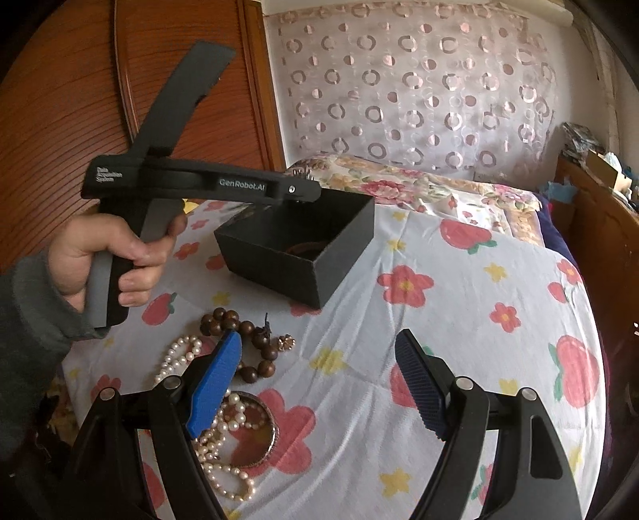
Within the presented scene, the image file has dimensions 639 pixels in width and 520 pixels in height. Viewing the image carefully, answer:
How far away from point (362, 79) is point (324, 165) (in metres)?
1.015

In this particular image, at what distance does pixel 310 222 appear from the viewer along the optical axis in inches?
12.34

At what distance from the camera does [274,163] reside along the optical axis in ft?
4.421

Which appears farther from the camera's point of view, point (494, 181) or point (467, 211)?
point (494, 181)

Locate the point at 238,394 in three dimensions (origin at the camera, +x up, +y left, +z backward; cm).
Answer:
(-8.8, 5.7, -15.2)

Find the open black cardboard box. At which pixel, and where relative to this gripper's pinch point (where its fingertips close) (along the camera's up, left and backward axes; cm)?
[303, 244], offset (6.6, 1.8, -15.4)

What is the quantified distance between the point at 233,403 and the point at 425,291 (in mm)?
193

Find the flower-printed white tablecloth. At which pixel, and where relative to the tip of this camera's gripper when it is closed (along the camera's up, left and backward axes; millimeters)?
[459,320], offset (-8, -123, -60)

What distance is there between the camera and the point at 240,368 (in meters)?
0.173

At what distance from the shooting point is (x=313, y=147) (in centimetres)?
206.0

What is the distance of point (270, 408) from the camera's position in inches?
6.07

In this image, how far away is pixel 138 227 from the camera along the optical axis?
0.115 meters

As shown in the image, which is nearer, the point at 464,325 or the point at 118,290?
the point at 118,290

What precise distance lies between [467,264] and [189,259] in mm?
355

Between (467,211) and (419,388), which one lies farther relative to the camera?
(467,211)

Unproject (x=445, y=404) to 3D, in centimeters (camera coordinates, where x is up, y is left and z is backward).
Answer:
(-4.4, -4.2, -6.5)

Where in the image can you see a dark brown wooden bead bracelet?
(243,340)

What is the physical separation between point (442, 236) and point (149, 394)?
321 millimetres

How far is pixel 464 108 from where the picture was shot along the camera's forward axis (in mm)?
1290

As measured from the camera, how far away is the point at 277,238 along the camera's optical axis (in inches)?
12.54
